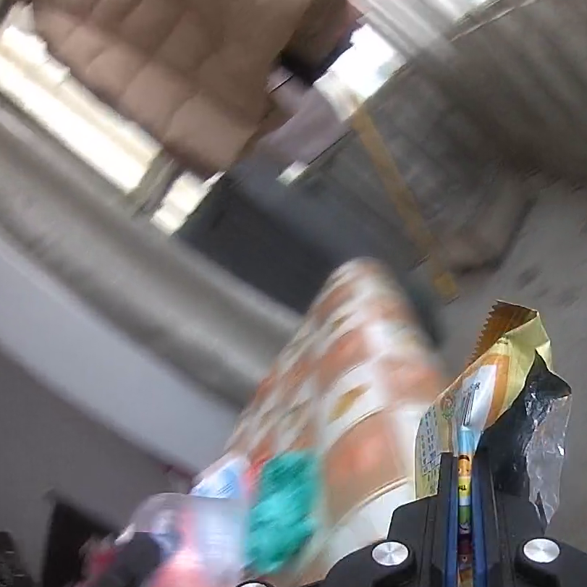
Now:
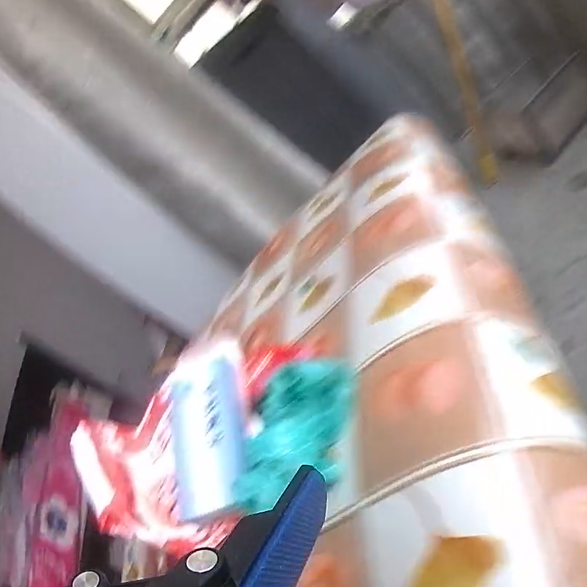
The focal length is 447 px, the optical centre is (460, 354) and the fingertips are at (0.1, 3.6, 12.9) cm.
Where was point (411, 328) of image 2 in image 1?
[352, 420]
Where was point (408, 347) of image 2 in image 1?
[351, 433]
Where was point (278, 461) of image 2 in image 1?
[271, 521]
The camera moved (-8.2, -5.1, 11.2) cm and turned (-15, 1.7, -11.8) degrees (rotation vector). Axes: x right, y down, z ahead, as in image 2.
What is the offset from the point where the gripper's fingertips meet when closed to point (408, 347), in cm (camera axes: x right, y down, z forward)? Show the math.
Match in image 1: (351, 433)
Lens distortion: too large to triangulate
Estimated depth: about 28.8 cm
Right of the camera = (x - centre x) * depth / focal length = (408 - 460) * 28.8 / 447 = -3.4 cm
Down from the camera = (y - centre y) * depth / focal length = (347 - 354) * 28.8 / 447 = -0.5 cm
Offset = (right, down, depth) - fingertips = (-3.4, -0.5, 28.8) - (0.1, 3.6, 12.9) = (-3.5, -4.1, 15.9) cm
Between the fingers? no
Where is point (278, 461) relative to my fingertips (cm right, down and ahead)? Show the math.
Match in image 1: (271, 521)
Lens distortion: too large to triangulate
Estimated depth: about 24.3 cm
Right of the camera: about -10.7 cm
Down from the camera: about 6.3 cm
Offset = (right, down, depth) - fingertips = (-10.7, 6.3, 24.3) - (0.1, 3.6, 12.9) = (-10.8, 2.7, 11.4) cm
Between the fingers? no
